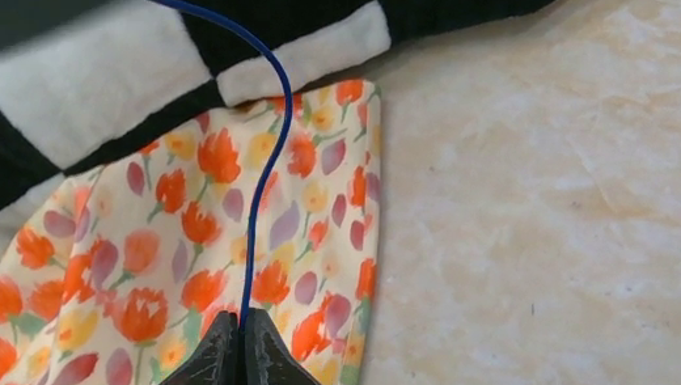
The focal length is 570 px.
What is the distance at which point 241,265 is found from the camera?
40.7 centimetres

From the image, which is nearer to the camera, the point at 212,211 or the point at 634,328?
the point at 634,328

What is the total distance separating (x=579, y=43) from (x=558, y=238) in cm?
18.5

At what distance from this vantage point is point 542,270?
1.255 feet

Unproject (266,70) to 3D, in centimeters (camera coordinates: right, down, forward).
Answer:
(-6.0, -9.7, 45.7)

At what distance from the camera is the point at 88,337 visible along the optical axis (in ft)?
1.12

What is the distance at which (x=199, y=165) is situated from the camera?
1.443 feet

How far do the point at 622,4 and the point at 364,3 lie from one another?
21.6 centimetres

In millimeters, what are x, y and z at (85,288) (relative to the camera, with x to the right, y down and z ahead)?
(-165, 62, 345)

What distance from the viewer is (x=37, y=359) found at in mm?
367

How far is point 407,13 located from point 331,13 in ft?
0.23

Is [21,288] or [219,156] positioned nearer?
[21,288]

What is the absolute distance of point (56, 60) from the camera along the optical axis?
1.273ft

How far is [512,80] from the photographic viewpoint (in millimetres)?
483

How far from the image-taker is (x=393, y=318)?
0.38m

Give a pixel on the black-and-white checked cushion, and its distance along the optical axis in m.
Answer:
(97, 70), 0.399 m

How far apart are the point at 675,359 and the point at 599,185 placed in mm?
125

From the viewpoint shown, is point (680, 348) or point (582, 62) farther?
point (582, 62)

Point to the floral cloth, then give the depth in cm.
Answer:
[136,266], 37.1 cm
